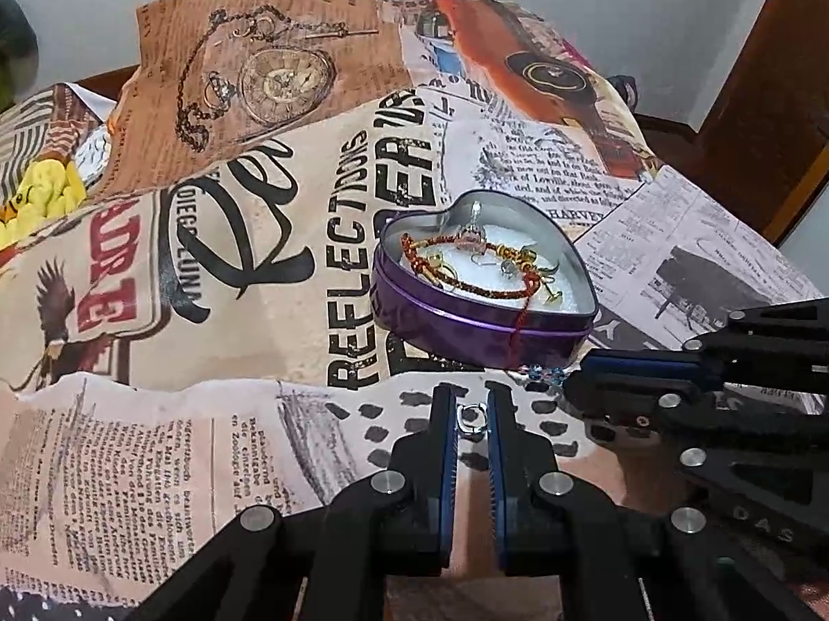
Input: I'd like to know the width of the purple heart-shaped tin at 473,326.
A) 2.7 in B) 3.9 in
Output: B
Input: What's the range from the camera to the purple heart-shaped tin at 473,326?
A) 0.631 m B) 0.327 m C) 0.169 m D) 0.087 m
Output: C
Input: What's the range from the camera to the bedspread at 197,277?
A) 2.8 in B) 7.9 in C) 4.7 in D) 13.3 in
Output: B
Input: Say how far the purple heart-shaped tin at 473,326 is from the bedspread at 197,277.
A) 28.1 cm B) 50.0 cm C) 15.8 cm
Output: C
